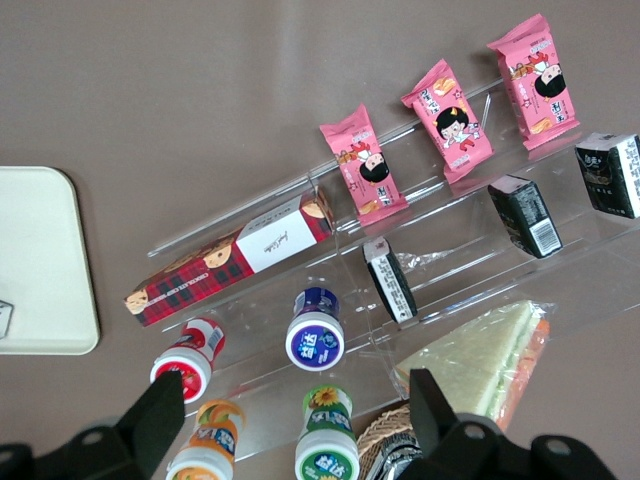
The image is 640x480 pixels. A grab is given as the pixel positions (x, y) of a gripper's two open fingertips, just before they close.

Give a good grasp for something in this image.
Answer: [[483, 201], [529, 170]]

